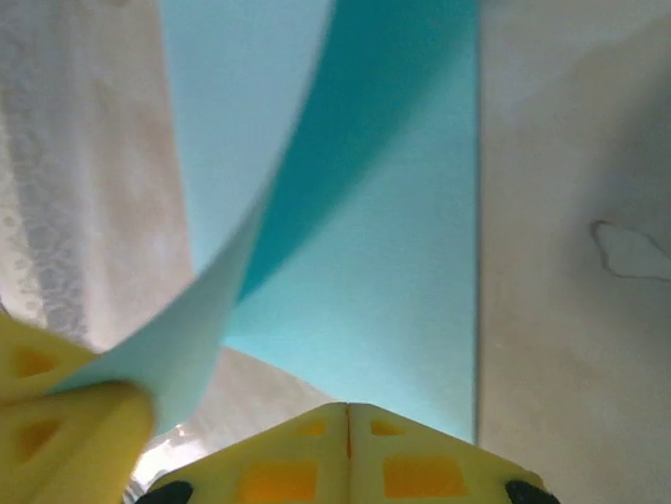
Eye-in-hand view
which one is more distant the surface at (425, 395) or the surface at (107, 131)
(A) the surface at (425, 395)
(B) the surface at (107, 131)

B

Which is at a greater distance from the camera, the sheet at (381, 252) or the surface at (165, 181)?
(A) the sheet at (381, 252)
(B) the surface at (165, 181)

B

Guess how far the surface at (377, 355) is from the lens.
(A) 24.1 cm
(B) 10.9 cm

B

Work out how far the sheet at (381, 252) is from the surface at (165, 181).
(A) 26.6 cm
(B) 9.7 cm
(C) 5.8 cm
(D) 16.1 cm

B

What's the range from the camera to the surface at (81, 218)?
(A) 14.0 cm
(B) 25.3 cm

B

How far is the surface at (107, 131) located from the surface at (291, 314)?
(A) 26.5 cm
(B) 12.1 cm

B

